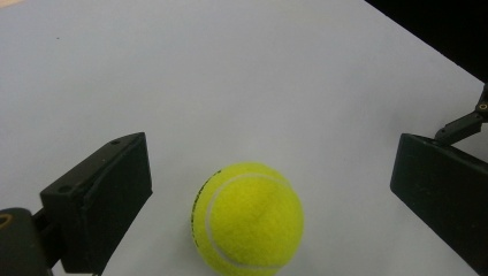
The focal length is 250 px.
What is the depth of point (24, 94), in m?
0.185
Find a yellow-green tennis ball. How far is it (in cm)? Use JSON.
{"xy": [248, 213], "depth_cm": 12.2}
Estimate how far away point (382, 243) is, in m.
0.205
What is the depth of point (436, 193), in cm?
7.7
